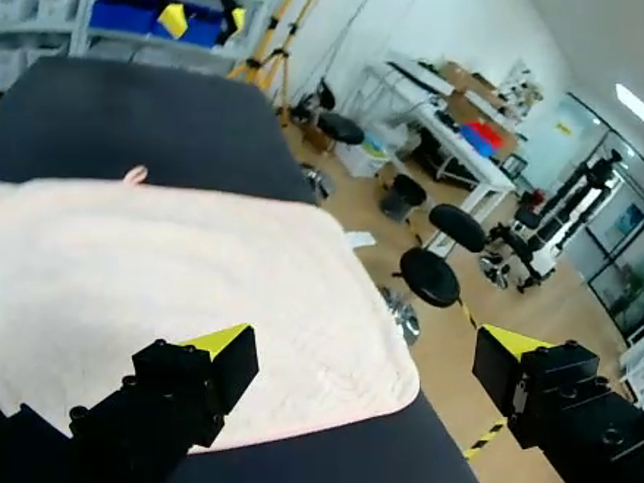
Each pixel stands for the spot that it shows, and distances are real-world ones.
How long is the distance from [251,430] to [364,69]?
8.196 ft

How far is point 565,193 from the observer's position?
6.077 feet

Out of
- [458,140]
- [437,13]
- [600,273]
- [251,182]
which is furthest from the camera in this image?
[600,273]

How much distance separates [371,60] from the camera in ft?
6.964

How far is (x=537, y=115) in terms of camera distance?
10.462 feet

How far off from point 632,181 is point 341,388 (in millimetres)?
4479

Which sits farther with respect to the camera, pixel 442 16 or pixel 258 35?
pixel 442 16

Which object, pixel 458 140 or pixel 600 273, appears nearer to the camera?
pixel 458 140

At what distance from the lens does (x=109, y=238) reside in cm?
30.1

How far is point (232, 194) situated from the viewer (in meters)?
0.443

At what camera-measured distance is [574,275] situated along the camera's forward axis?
3.085 meters

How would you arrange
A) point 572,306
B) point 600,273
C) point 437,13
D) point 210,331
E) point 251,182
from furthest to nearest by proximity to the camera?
point 600,273, point 572,306, point 437,13, point 251,182, point 210,331

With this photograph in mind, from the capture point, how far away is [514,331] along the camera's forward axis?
172.4 centimetres

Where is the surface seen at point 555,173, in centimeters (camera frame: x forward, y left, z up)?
(326.4, -314.9, 90.9)

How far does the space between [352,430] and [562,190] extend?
253.2 cm

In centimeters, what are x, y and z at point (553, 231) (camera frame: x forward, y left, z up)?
(192.3, -179.7, 6.2)

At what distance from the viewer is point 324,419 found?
28.1cm

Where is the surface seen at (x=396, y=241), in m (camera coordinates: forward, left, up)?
(1.835, -0.451, -0.001)

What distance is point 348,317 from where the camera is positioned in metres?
0.385

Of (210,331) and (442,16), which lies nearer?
(210,331)

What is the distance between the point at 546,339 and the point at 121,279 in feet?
8.324

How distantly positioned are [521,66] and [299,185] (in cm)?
348.4

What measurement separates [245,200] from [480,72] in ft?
10.062
